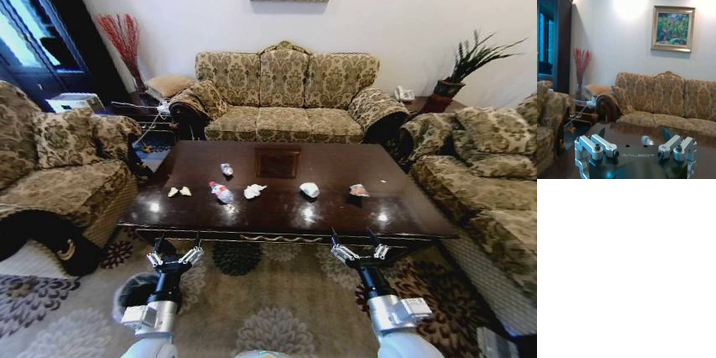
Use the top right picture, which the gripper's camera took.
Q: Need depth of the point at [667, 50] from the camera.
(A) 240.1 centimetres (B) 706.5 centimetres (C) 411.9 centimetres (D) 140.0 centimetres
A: (A) 240.1 centimetres
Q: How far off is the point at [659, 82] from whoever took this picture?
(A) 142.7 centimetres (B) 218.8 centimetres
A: (B) 218.8 centimetres
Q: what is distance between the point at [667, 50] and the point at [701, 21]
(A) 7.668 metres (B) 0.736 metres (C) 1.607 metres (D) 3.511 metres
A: (B) 0.736 metres
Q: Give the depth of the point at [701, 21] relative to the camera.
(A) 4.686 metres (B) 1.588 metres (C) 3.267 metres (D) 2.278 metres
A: (D) 2.278 metres
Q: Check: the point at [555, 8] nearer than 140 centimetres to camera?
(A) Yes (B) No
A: (B) No
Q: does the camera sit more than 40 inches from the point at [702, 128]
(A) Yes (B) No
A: (A) Yes
